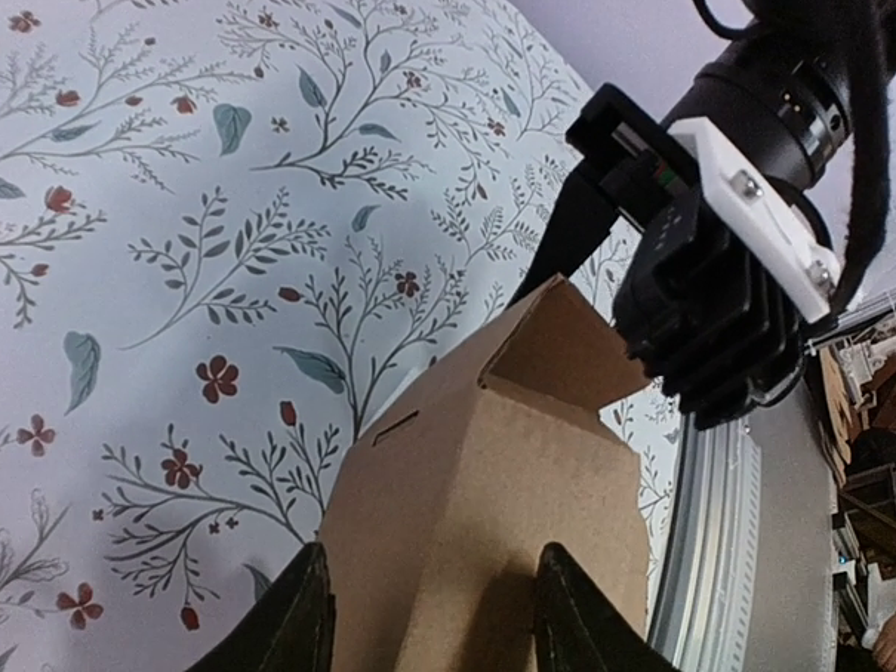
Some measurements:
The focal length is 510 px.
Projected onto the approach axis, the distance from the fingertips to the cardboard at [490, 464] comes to 20 mm.
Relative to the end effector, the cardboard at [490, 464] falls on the right.
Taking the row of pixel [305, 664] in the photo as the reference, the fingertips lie above it.
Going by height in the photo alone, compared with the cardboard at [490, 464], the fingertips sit lower.
